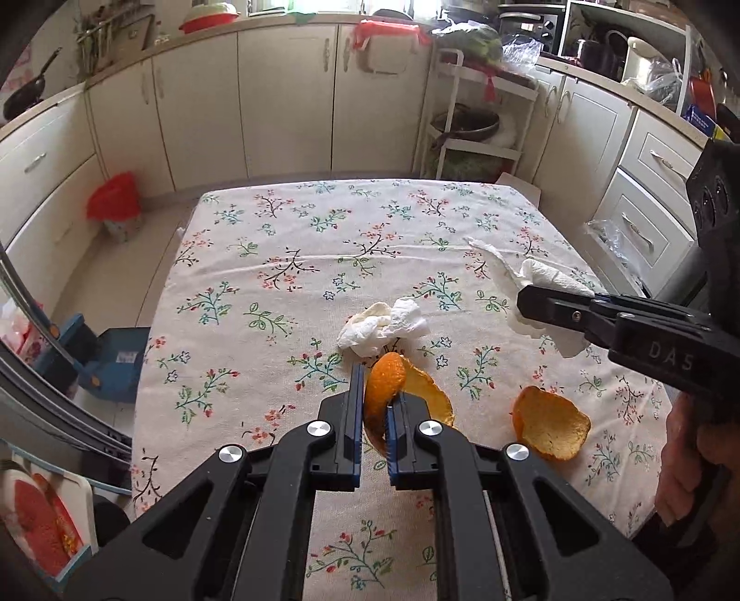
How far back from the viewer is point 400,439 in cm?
7.7

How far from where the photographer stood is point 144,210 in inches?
40.26

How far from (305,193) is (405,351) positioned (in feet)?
0.79

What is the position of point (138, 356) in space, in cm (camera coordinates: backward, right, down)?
(-57.7, -62.7, 15.2)

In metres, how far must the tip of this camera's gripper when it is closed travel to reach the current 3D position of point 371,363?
0.07

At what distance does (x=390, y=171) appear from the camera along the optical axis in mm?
1193

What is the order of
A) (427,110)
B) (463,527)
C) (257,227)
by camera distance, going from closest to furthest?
(463,527) → (257,227) → (427,110)

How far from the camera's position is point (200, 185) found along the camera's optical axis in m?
1.05

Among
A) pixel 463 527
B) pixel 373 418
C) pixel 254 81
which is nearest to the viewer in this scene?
pixel 463 527

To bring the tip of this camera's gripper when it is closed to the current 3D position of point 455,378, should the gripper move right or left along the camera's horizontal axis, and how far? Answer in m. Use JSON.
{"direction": "right", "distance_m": 0.063}

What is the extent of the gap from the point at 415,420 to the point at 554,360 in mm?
191

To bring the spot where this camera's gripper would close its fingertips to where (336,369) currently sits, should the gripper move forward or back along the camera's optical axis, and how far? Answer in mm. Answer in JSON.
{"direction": "forward", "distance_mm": 61}

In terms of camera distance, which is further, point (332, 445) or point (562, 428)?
point (562, 428)

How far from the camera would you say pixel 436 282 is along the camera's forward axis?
25.6 cm

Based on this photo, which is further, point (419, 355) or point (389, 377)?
point (419, 355)

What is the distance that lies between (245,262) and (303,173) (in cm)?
103.4

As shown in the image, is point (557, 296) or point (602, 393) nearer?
point (557, 296)

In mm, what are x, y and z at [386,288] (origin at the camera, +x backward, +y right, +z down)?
(-246, 16, -10)

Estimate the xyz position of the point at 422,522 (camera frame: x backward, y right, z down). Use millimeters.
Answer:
(-126, 32, 129)

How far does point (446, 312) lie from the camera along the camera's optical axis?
9.20 inches

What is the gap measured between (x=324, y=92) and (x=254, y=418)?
112.3cm

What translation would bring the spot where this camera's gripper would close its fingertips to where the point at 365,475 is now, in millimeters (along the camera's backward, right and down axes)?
(-15, -1, 68)

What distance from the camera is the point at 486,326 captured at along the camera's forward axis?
8.95 inches

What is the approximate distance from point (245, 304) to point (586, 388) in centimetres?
30.4

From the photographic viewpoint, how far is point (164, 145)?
84.0 cm

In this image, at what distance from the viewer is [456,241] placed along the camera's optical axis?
30.2cm

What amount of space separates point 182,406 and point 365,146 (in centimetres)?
117.9
